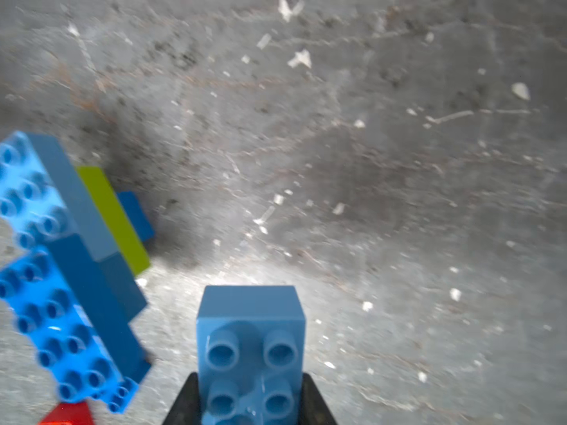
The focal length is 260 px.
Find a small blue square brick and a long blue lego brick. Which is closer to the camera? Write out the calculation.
Small blue square brick: pixel (250, 320), depth ≈ 7.7 cm
Long blue lego brick: pixel (54, 287), depth ≈ 10.9 cm
Comparison: 7.7 < 10.9
Answer: small blue square brick
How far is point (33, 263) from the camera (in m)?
0.105
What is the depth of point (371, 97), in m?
0.145
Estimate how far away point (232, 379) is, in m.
0.081
